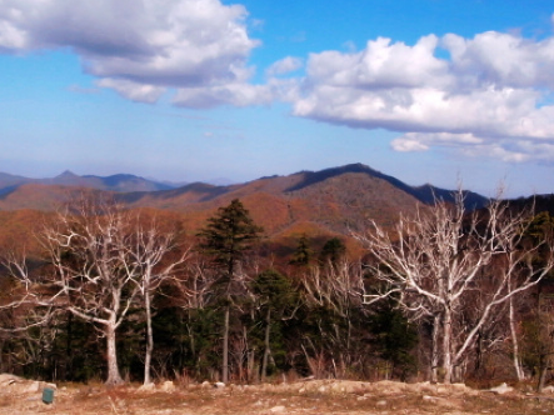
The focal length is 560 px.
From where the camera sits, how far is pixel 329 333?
37941 millimetres

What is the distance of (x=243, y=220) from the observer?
30166 mm

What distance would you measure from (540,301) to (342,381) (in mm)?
22285

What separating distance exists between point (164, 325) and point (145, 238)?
684cm

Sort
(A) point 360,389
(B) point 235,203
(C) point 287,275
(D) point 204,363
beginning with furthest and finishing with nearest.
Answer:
(C) point 287,275 > (D) point 204,363 > (B) point 235,203 > (A) point 360,389

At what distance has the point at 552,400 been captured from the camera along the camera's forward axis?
44.7 ft

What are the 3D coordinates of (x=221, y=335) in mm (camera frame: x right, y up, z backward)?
(-3491, -8181, -36143)

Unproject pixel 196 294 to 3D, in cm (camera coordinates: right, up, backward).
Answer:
(-468, -511, -3322)

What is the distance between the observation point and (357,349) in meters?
37.0

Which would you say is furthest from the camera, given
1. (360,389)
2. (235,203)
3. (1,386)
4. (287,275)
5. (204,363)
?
(287,275)

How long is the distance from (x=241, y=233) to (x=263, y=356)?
11.5 m

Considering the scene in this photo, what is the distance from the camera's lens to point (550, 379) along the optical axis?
19.0m

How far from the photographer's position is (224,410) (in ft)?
49.0

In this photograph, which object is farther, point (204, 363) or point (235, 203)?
point (204, 363)

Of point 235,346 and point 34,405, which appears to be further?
point 235,346

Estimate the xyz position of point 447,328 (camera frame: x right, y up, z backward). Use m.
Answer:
(5.59, -3.97, -18.41)

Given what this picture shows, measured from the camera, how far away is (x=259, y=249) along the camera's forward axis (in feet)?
259

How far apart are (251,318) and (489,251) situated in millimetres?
20463

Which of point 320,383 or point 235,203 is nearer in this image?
point 320,383

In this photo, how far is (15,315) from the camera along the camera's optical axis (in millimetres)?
37395

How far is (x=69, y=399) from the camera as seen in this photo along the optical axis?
18160 millimetres

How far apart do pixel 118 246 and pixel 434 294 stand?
1283cm

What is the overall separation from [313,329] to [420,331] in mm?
7582
